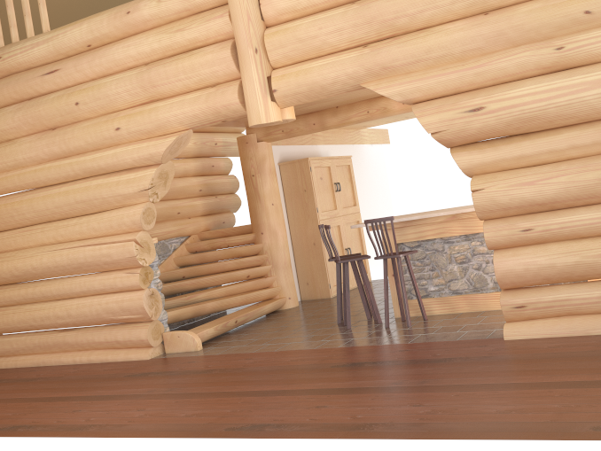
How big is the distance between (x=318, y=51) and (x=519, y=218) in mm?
2777

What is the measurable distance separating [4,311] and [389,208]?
9380 mm

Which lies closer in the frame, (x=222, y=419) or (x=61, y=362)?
(x=222, y=419)

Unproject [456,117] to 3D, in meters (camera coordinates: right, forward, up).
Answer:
(1.54, 7.81, 1.07)

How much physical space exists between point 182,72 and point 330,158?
513 centimetres

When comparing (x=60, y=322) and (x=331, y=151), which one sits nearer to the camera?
(x=60, y=322)

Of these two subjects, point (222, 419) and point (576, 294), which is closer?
point (222, 419)

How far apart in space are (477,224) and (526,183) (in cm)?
200

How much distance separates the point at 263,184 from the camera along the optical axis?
12789mm

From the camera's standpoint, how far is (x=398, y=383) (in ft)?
22.0

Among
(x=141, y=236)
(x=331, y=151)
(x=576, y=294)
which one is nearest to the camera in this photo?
(x=576, y=294)

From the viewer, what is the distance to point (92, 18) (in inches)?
391

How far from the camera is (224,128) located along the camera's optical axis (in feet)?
47.3

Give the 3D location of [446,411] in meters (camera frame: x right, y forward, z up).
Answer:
(1.03, 5.66, -1.32)

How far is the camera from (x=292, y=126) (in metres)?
12.4

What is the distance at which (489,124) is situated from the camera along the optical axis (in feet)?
25.3

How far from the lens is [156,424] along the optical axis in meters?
6.53

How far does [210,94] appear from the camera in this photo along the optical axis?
9.18m

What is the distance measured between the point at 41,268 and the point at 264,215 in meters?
3.77

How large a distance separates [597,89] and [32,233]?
751cm

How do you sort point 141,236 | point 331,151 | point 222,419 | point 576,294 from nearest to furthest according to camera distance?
point 222,419 → point 576,294 → point 141,236 → point 331,151

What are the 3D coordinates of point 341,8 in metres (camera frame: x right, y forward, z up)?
(0.44, 8.38, 2.32)

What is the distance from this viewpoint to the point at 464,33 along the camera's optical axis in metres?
7.76
